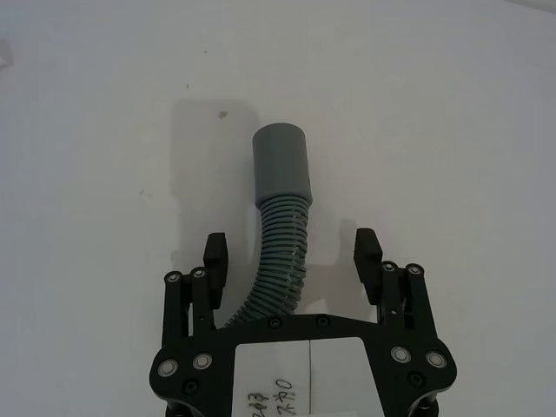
For this image, is the camera closer to pixel (x=442, y=57) or not, when compared with pixel (x=83, y=261)? Reply YES or NO. NO
Is the distance from the camera to pixel (x=510, y=107) greater than the distance to pixel (x=314, y=222)? Reply YES or NO. YES
I want to know how far pixel (x=426, y=310) is from the camera. In cm, please. 13.3 centimeters
what's the real distance pixel (x=314, y=222) to pixel (x=510, y=107)
In cm, please. 14.0 centimeters
